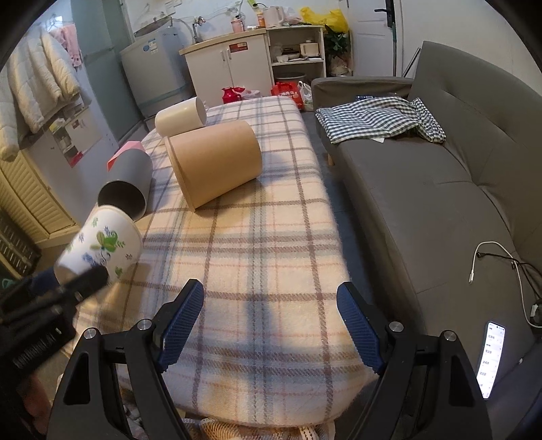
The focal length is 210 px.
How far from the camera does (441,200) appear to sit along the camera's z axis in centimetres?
43.2

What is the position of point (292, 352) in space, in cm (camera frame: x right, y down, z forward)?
(1.5, 8.7, 12.6)

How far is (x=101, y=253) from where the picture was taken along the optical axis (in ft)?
0.410

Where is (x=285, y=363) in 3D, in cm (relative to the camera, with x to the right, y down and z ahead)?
(1.0, 9.3, 12.1)

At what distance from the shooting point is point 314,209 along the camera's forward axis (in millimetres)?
204

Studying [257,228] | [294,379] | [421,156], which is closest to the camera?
[294,379]

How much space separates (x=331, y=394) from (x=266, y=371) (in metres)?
0.048

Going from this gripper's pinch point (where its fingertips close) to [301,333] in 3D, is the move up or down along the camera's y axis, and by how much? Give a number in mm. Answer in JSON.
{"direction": "down", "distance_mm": 39}

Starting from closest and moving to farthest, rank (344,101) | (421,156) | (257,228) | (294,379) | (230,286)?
1. (294,379)
2. (230,286)
3. (257,228)
4. (421,156)
5. (344,101)

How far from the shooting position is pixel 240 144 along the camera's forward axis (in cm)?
19.2

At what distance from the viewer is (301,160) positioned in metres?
0.258

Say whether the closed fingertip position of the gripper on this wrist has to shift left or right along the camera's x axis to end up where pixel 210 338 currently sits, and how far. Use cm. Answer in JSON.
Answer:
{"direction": "left", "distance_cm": 4.7}

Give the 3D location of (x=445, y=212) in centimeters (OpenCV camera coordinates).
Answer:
(45.8, -4.0, 40.8)

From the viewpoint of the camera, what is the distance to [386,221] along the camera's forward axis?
0.435 metres

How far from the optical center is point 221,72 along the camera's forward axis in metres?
1.394

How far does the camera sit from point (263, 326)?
14.1 cm

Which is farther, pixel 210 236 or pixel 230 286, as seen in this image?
pixel 210 236

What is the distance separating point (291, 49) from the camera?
1414mm

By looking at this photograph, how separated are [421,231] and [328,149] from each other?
50.0cm

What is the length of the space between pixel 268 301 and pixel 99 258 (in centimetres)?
14.1

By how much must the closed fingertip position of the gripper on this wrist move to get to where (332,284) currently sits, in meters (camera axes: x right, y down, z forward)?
(0.046, 0.007, 0.024)

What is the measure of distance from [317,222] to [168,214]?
0.573 feet

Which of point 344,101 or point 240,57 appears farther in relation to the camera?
point 240,57

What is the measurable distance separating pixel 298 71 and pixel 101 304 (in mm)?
2133

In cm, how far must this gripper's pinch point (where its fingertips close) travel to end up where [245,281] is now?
4.3

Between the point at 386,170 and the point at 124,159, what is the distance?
621 millimetres

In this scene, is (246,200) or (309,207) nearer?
(309,207)
